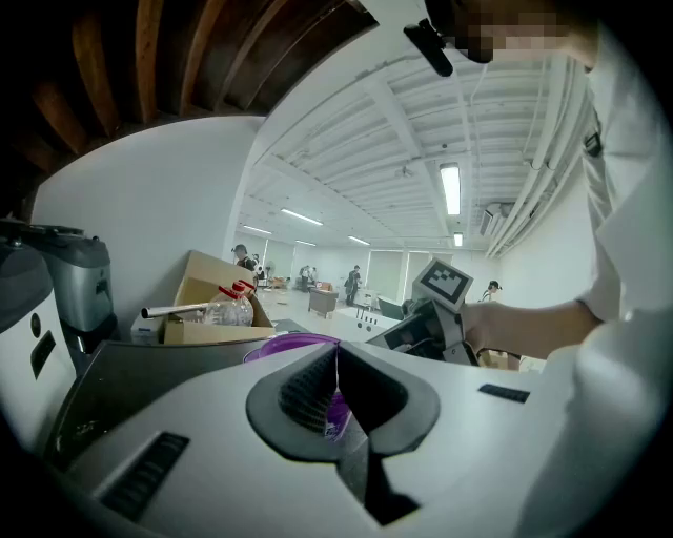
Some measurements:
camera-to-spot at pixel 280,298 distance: 532 centimeters
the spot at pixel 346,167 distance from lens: 210 centimeters
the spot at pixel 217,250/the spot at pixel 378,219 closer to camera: The spot at pixel 217,250
